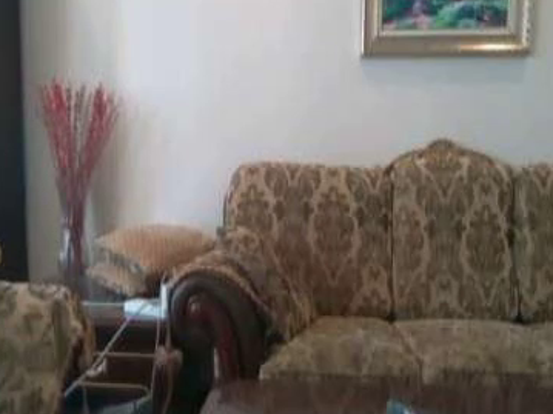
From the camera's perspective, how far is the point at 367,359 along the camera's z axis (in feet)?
5.633

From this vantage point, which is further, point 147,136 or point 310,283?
point 147,136

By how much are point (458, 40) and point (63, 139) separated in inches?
80.06

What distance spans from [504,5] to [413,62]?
1.580ft

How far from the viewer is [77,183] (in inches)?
98.88

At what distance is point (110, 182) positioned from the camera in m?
2.696

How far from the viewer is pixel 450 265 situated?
7.520ft

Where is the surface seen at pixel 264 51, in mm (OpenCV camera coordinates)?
(-73, -612, 2664)

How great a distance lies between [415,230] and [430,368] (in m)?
0.740

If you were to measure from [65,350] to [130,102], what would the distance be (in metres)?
1.634

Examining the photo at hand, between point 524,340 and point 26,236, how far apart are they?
2.467 metres

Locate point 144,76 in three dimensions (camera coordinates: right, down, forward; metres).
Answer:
(-0.722, -0.531, 2.689)

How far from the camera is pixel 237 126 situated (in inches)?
105.16

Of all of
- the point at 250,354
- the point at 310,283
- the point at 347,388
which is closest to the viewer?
the point at 347,388

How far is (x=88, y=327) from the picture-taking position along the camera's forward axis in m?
1.448

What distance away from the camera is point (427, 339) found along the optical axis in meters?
1.906

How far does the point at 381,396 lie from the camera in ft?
4.055

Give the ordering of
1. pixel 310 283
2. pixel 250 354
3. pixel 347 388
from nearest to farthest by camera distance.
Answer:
1. pixel 347 388
2. pixel 250 354
3. pixel 310 283

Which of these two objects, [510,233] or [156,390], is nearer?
[156,390]

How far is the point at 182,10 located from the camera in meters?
2.678

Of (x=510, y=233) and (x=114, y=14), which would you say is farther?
(x=114, y=14)

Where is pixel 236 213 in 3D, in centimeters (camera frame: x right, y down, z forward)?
(-19.5, 2.1, 234.7)

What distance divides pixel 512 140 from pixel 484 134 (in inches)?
5.44
